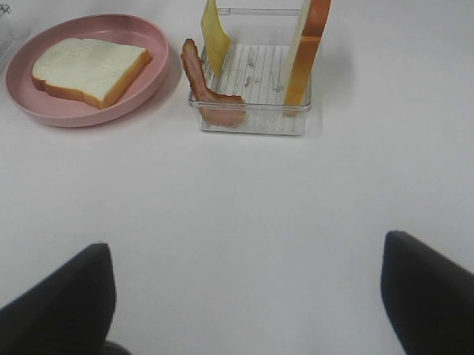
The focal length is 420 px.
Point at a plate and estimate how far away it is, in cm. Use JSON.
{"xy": [119, 29], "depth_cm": 60.7}
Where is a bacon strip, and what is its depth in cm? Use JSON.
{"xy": [230, 118], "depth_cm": 46.7}
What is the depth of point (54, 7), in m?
0.680
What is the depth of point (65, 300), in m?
0.090
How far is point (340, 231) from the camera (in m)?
0.396
